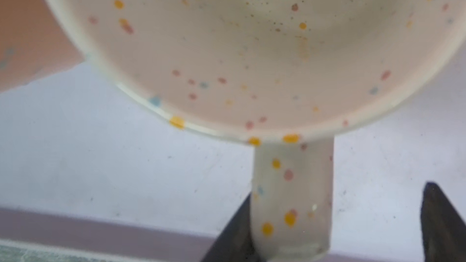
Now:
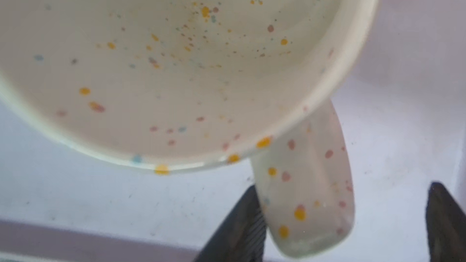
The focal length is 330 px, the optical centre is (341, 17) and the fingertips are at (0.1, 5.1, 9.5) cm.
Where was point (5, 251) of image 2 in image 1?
[67, 247]
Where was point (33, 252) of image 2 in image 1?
[96, 249]
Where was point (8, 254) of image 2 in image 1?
[71, 251]
